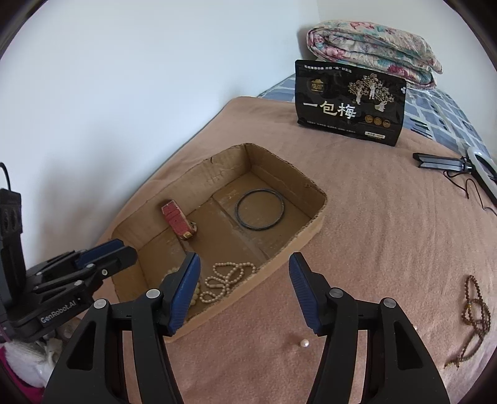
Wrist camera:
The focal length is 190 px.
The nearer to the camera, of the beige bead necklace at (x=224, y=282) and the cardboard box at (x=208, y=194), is the beige bead necklace.
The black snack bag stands 13.7 centimeters high.
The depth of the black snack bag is 28.7 centimeters.
